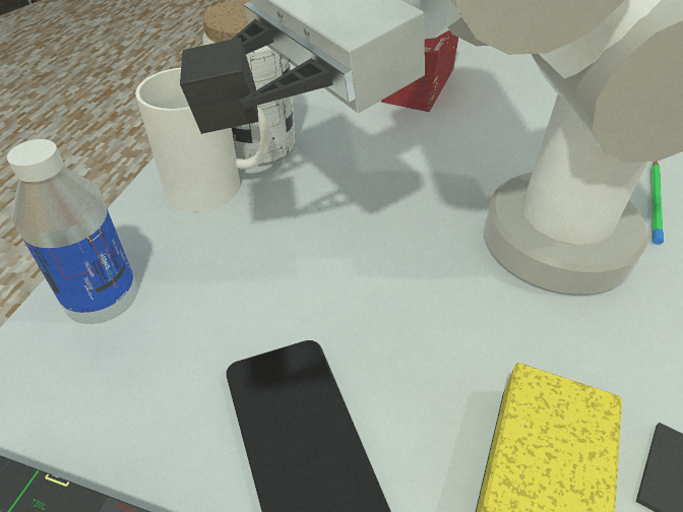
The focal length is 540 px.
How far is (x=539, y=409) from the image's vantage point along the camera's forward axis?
340mm

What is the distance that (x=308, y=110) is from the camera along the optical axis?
2.176ft

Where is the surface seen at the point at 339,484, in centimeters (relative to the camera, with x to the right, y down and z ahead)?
(-0.1, 14.2, 33.6)

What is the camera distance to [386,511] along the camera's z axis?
0.325m

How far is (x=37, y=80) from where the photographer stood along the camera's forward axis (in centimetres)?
227.9

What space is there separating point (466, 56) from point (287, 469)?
633 millimetres

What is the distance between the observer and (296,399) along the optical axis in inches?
14.83

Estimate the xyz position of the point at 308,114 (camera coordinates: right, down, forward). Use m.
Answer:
(-0.041, -0.173, 0.657)

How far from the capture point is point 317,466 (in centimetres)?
34.4

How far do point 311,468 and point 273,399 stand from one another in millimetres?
56

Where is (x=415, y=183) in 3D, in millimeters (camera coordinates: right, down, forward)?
(76, -76, 562)

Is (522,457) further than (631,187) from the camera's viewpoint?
No

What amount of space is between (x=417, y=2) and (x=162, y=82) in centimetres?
25.1

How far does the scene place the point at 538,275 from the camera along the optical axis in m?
0.451

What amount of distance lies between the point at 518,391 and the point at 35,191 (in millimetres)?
342

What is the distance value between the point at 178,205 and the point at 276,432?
0.266 metres

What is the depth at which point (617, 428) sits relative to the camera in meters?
0.332

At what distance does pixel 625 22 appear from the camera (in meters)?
0.316
